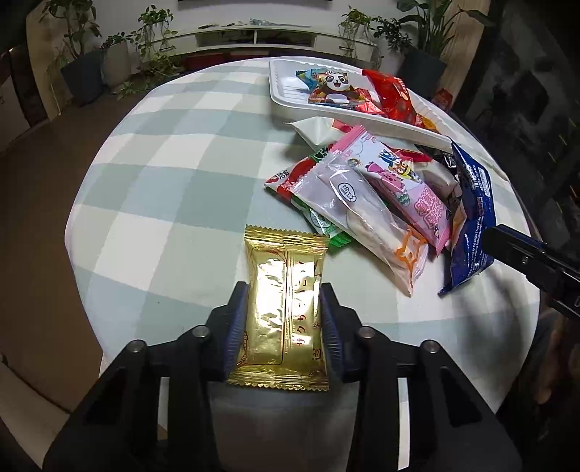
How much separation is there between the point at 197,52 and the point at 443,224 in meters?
2.12

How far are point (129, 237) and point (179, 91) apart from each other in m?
0.26

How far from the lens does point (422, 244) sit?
142 mm

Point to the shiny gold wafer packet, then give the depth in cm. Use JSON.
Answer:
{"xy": [282, 302], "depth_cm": 11.0}

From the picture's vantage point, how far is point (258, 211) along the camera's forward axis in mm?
156

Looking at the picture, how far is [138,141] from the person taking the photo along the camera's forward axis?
0.631 ft

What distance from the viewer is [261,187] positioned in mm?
169

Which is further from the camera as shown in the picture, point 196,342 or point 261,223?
point 261,223

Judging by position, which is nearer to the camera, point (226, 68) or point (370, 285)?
point (370, 285)

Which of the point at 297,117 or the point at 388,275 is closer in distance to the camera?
the point at 388,275

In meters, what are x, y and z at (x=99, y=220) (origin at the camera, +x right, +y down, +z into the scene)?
(-0.150, -0.010, 0.137)

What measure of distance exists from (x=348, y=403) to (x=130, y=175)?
0.787 feet

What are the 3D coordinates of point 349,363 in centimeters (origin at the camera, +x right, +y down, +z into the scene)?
(2.3, 4.5, 6.6)

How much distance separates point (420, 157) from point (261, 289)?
0.17 meters

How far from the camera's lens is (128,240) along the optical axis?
133mm

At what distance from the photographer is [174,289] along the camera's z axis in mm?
120

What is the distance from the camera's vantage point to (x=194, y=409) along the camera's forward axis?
4.1cm

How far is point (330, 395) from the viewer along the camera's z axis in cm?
9.6
